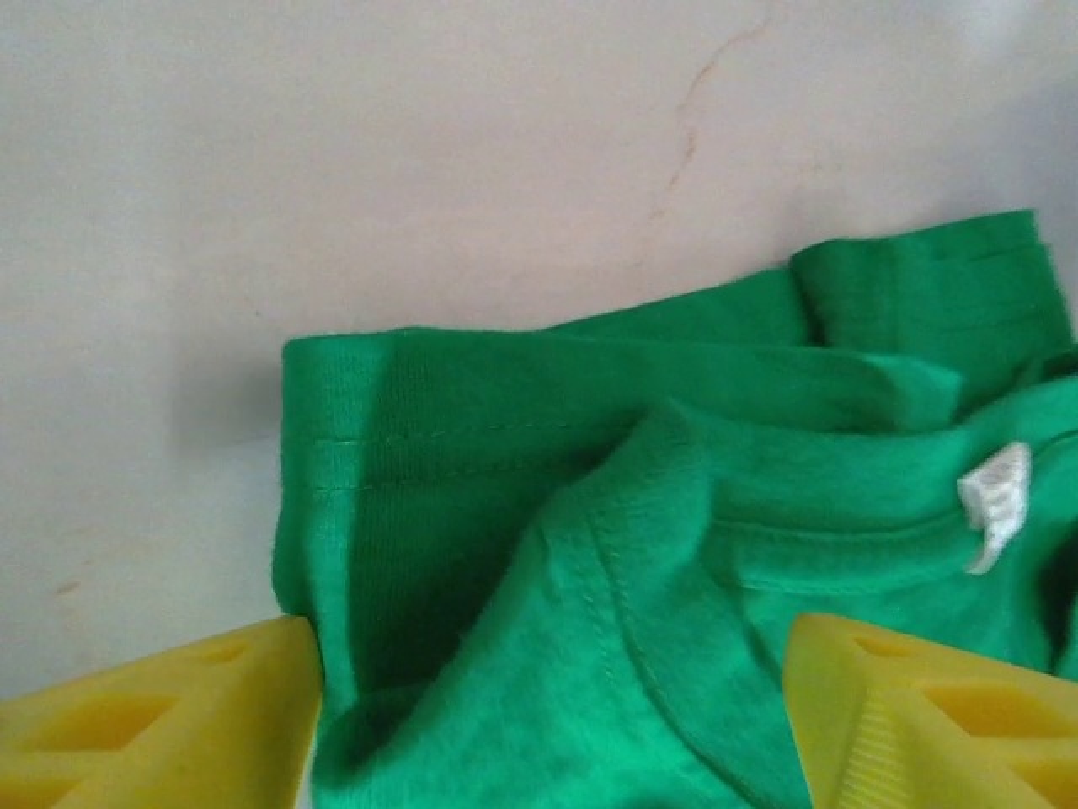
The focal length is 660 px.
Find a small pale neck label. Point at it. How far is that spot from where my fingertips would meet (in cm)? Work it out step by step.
Where the fingertips would meet: at (551, 650), depth: about 9.4 cm
Small pale neck label: at (994, 506), depth: about 12.8 cm
Forward = object depth - fingertip depth = 12.8 - 9.4 = 3.4 cm
Right of the fingertips: about 8.7 cm
Down from the fingertips: about -1.5 cm
Total distance = sqrt(forward^2 + right^2 + down^2) = sqrt(3.4^2 + 8.7^2 + (-1.5)^2) = 9.5 cm
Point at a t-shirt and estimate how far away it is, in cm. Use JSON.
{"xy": [506, 455], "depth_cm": 10.0}
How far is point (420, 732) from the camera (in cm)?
8.3
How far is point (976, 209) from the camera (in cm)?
20.7
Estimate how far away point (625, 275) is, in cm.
13.9
